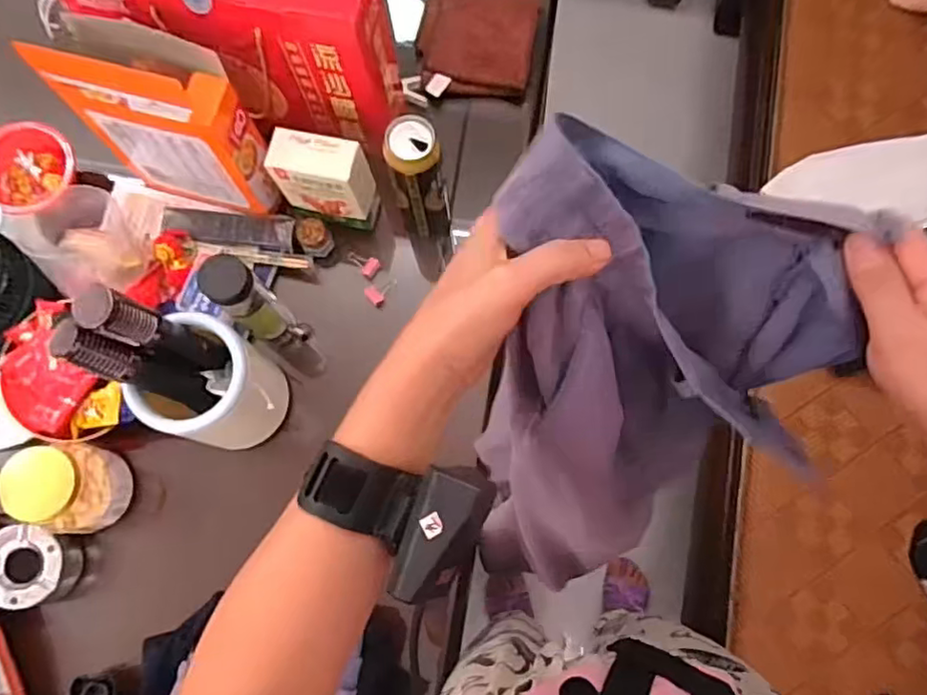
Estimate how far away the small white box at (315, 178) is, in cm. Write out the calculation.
Opposite edges: (264, 163), (377, 190)
Actual size ~ 14.3 cm
Apparent size = sqrt((377 - 264)**2 + (190 - 163)**2) = 116 px
Focal length ~ 610 px
Distance from the camera = focal length * actual size / apparent size = 610 * 14.3 / 116 = 75.2 cm
